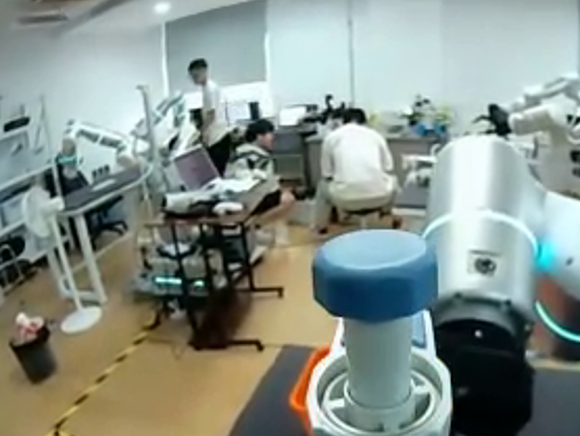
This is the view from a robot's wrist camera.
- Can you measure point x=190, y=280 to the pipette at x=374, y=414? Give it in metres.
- about 2.70 m
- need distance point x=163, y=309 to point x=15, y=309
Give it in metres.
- about 1.63 m
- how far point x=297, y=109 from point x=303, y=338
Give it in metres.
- about 3.71 m
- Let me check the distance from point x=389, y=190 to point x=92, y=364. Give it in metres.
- about 2.22 m
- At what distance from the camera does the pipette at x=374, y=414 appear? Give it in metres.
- about 0.07 m
